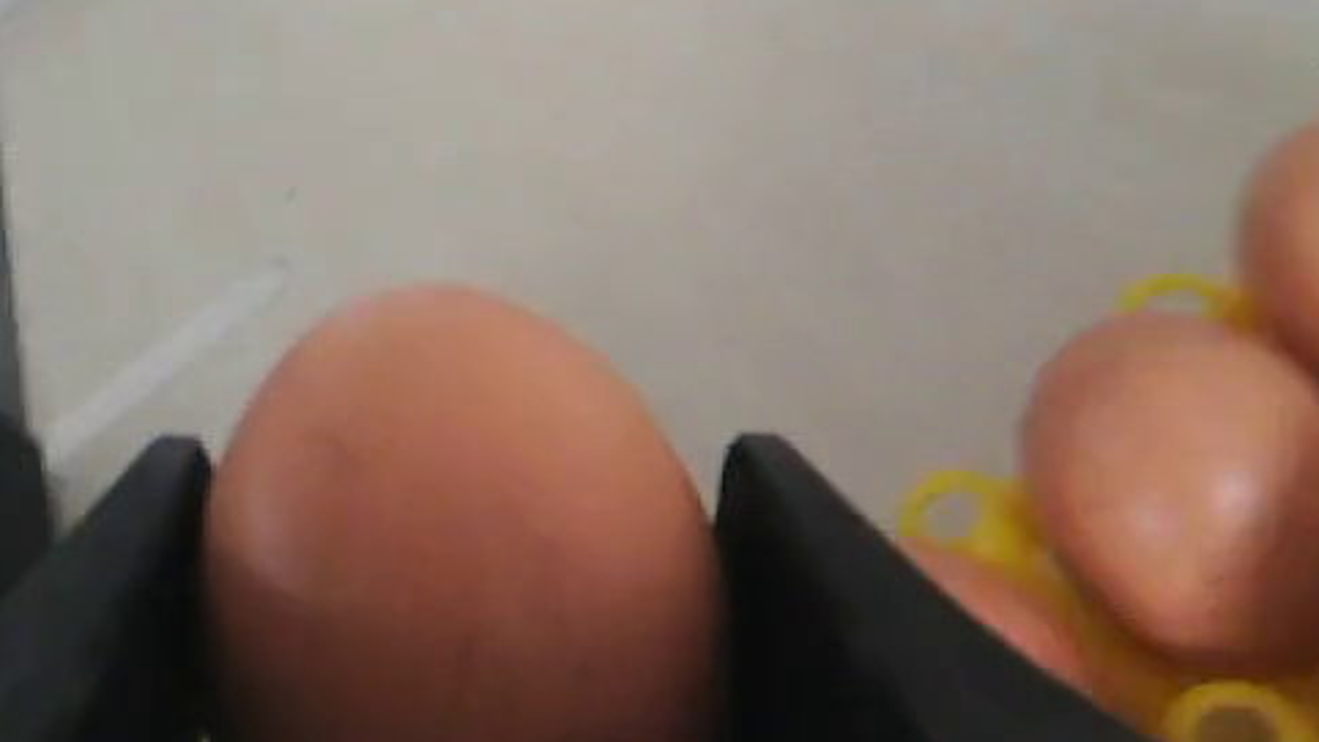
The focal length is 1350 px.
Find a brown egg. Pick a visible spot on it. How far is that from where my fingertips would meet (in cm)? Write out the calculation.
Where the fingertips would meet: at (468, 531), depth ≈ 12.0 cm
Brown egg: at (469, 639), depth ≈ 8.9 cm
Ahead = object depth - fingertip depth = 8.9 - 12.0 = -3.1 cm
Right of the fingertips ≈ 0.0 cm
Down from the fingertips ≈ -0.1 cm
Distance = sqrt(ahead^2 + right^2 + down^2) = sqrt((-3.1)^2 + 0.0^2 + (-0.1)^2) = 3.1 cm
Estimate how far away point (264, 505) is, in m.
0.097
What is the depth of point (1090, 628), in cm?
18.0
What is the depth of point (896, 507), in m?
0.270
